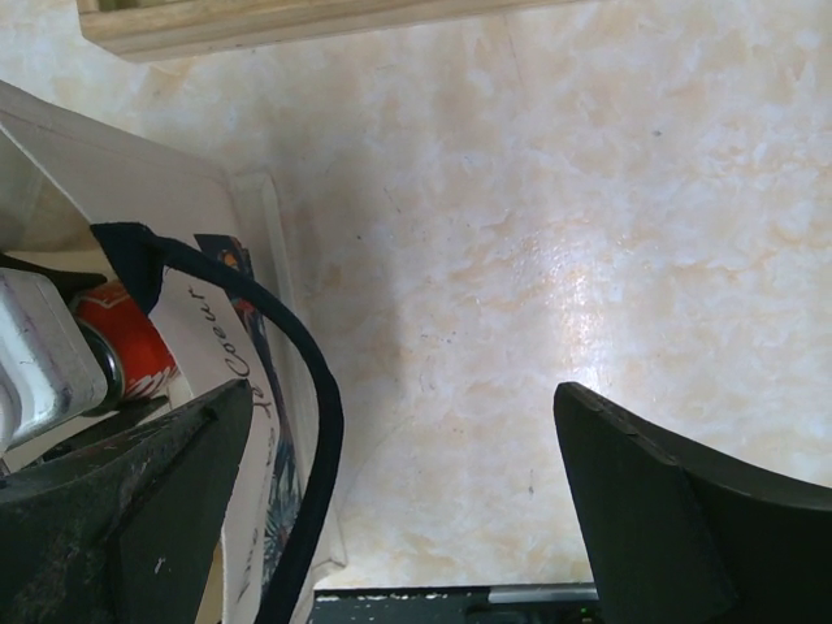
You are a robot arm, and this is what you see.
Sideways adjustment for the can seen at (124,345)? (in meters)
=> With respect to the gripper tips, the lateral displacement of the can seen at (124,345) is 0.130 meters left.
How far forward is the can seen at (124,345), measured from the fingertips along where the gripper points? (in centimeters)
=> To be level with the can seen at (124,345), the gripper must still advance 5.9 centimeters.
